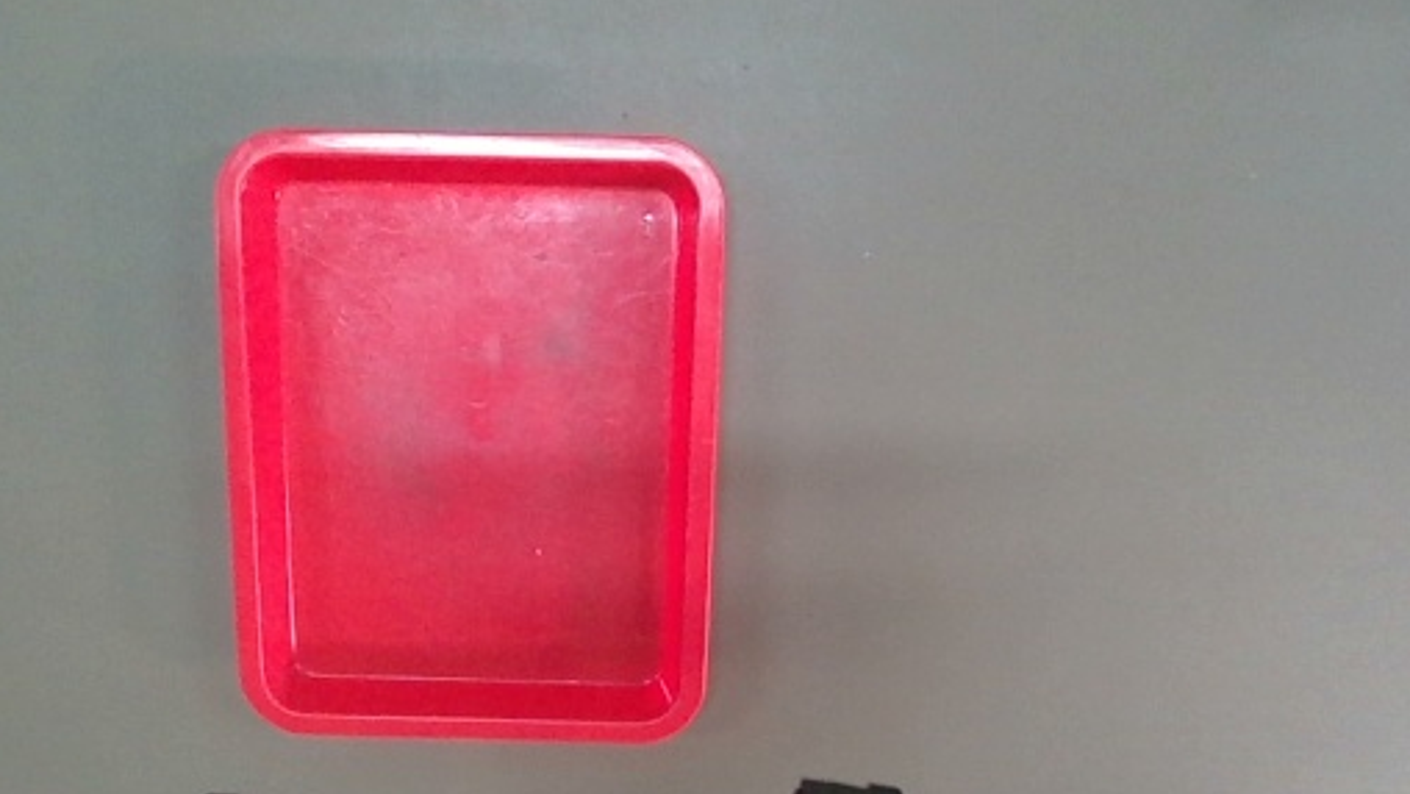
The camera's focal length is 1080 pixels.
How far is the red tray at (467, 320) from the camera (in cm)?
59.5
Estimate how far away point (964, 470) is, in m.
0.609
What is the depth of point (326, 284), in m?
0.589
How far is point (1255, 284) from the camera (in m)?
0.586
